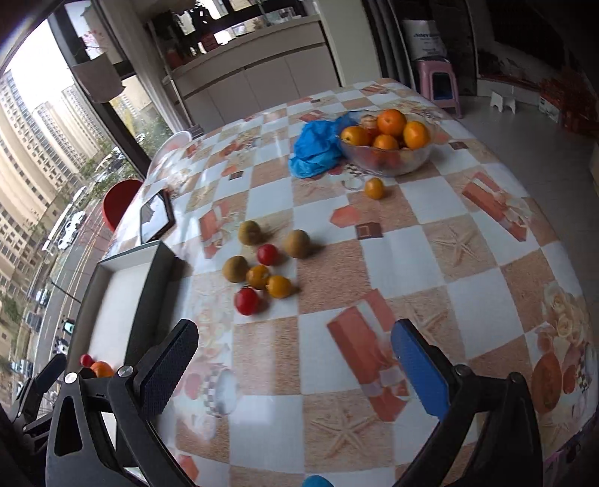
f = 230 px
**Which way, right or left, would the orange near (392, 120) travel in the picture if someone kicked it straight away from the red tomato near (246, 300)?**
right

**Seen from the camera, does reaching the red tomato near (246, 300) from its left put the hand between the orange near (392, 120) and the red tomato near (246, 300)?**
no

